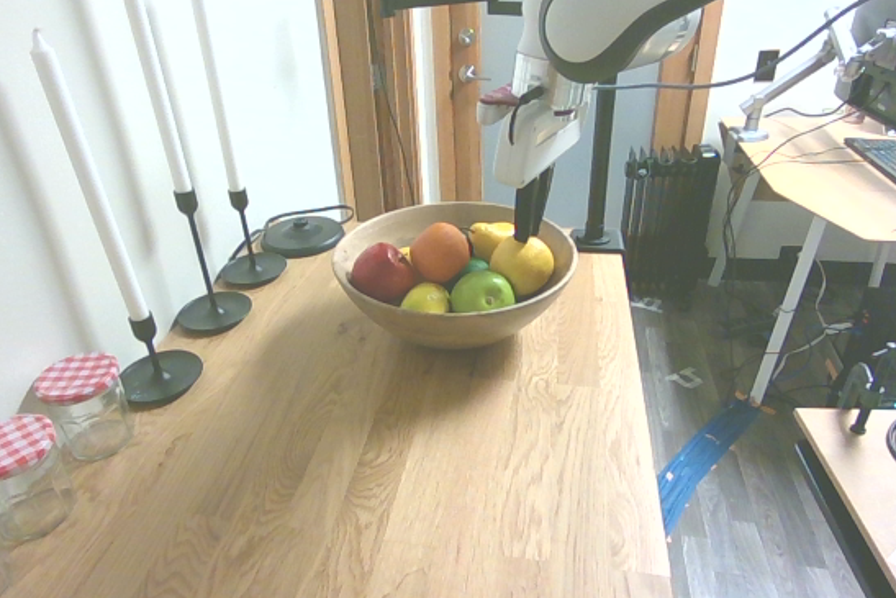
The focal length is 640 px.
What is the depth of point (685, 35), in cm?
59.6
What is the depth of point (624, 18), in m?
0.515
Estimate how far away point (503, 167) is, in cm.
67.5
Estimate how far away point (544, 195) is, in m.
0.790
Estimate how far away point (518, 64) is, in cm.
68.9
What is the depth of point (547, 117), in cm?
68.0
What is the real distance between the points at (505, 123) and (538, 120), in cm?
3.3
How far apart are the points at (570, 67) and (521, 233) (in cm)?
25.8
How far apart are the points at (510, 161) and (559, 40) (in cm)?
14.6
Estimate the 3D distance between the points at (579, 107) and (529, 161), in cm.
15.6
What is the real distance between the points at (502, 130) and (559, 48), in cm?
12.4
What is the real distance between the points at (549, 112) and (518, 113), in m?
0.056
